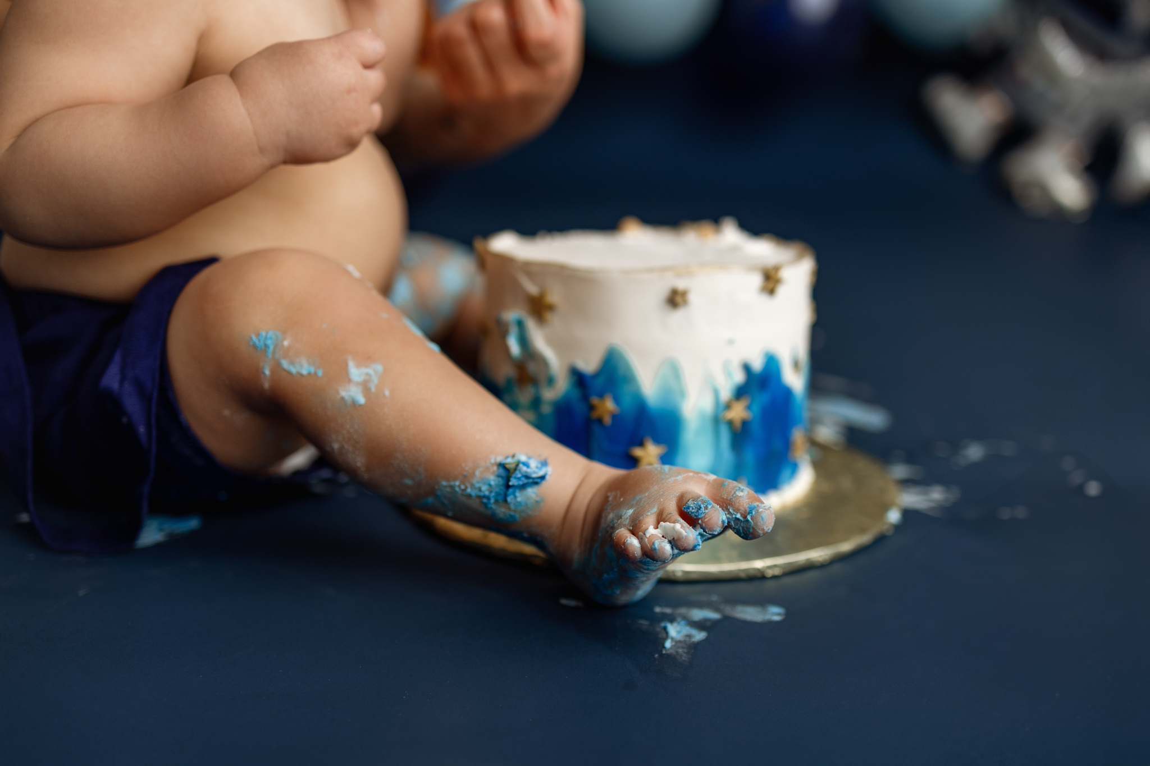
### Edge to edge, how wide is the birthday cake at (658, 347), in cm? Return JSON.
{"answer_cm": 15.8}

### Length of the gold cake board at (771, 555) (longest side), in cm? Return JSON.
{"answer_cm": 22.7}

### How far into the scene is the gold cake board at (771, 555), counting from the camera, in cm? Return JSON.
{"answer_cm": 72.4}

